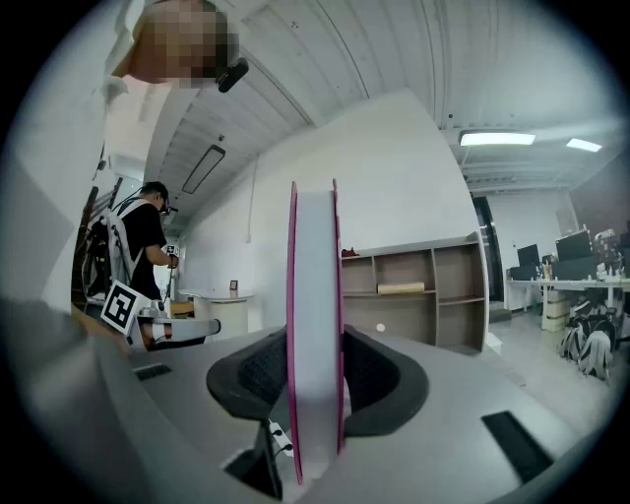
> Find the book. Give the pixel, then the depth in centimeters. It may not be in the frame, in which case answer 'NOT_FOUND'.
<316, 325>, 9 cm
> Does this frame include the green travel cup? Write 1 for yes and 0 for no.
0
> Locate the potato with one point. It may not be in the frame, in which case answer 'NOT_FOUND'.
NOT_FOUND
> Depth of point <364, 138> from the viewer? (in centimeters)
103 cm.
